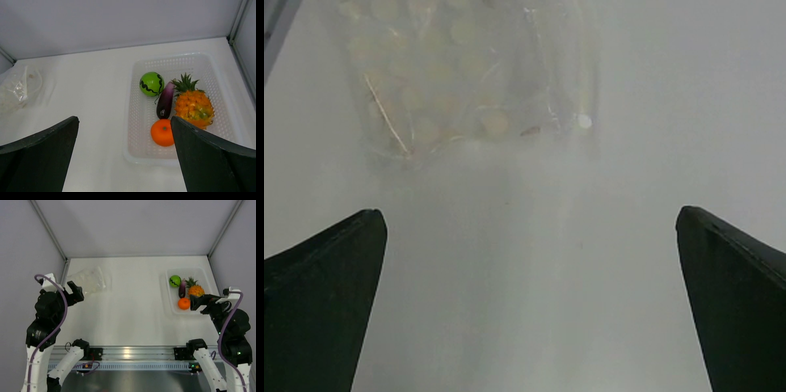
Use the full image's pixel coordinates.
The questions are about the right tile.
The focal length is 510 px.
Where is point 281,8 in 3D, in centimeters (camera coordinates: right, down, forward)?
(-27.8, -21.4, 56.7)

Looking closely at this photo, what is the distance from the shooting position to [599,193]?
55.2cm

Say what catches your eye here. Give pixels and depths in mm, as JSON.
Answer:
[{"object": "bag", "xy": [447, 60], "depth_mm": 571}]

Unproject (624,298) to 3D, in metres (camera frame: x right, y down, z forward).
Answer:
(0.099, 0.101, 0.519)

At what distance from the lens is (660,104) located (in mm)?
608

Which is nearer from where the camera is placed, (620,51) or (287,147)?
(287,147)

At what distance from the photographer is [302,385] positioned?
0.101 metres

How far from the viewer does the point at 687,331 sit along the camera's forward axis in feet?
1.707

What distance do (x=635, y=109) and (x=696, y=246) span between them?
0.484m

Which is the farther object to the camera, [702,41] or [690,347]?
[702,41]

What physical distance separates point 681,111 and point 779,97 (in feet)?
0.476

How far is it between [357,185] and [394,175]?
1.43 inches

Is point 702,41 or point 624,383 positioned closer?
point 624,383

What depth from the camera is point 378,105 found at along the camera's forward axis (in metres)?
0.537

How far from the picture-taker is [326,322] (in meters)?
0.111

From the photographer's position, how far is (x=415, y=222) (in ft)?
1.652

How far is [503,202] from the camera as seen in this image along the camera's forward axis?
1.731 feet

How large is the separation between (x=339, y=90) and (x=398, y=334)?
0.257 m
